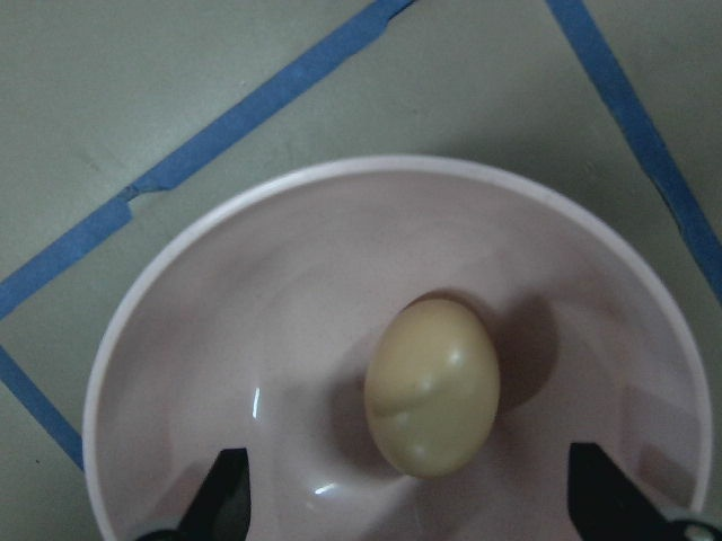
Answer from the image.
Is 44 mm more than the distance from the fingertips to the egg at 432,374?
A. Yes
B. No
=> A
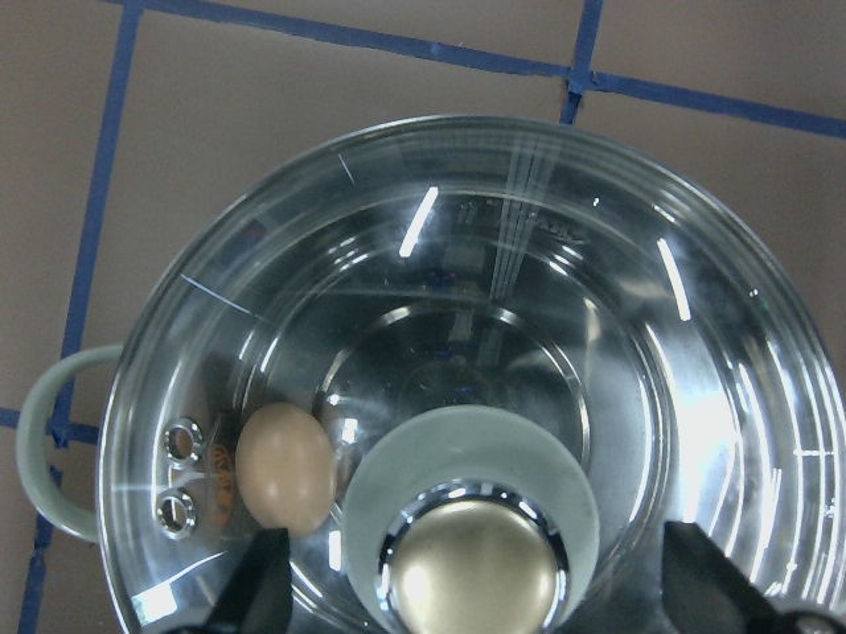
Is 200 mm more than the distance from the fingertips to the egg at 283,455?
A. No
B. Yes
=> B
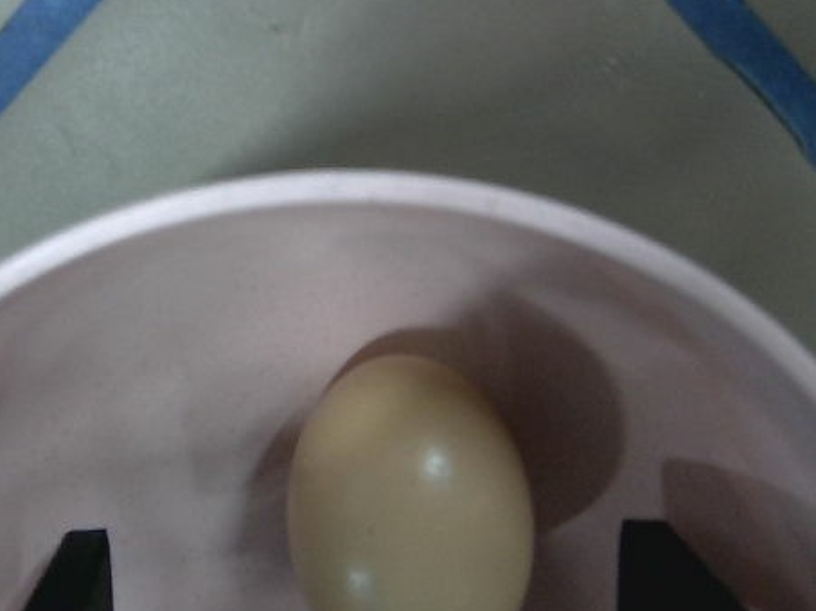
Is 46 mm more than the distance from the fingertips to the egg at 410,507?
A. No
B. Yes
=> B
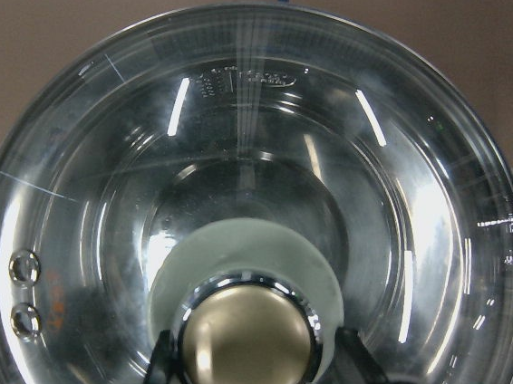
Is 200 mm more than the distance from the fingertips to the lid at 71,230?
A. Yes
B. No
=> A
